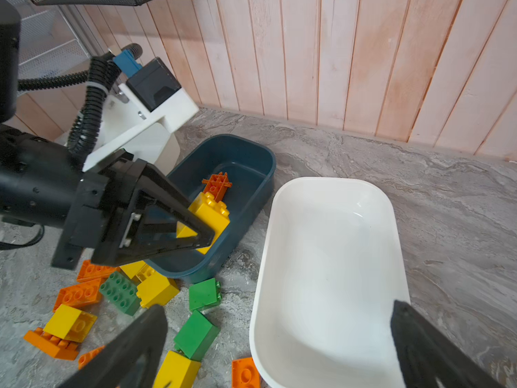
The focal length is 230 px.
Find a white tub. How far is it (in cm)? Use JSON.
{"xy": [332, 279], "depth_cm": 32.4}
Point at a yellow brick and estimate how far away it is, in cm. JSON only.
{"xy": [158, 289], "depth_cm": 31.9}
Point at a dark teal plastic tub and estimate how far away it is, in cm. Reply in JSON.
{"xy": [226, 152], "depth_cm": 47.0}
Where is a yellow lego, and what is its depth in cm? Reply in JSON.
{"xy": [70, 322], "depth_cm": 30.6}
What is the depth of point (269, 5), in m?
0.44
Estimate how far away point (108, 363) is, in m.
0.06
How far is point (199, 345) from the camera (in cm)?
27.3
